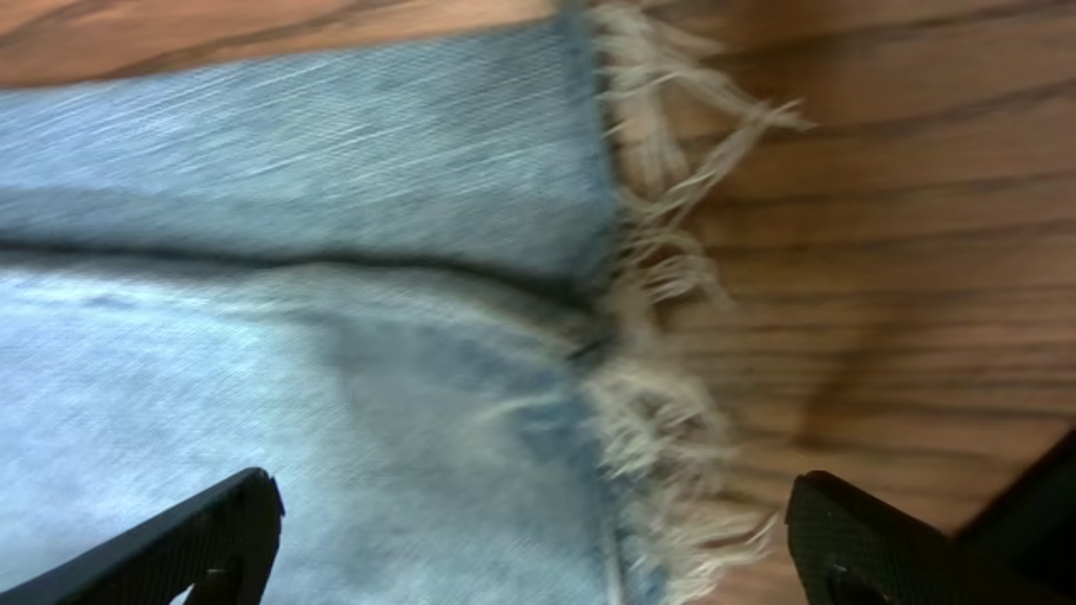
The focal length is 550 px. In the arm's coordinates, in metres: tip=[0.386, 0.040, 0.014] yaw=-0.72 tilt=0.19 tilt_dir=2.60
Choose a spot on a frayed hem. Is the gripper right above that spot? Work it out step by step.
Frayed hem: pixel (643, 404)
Where the gripper would land: (551, 422)
Offset right in the image ≈ 0.018 m
Offset up in the image ≈ 0.007 m
Image right, in the arm's axes = (cos(yaw), sin(yaw)) = (cos(-0.72), sin(-0.72)) = (0.752, -0.659)
Image up, in the arm's axes = (-sin(yaw), cos(yaw)) = (0.659, 0.752)
Move = offset right × image right + offset up × image up = 0.018 × (0.752, -0.659) + 0.007 × (0.659, 0.752) = (0.018, -0.007) m
Goal = tip + move = (0.386, 0.040) + (0.018, -0.007) = (0.404, 0.033) m
Distance to move = √(0.018² + (-0.007)²) = 0.019 m
Lined up (within 0.02 m)? 0.019 < 0.02, so yes
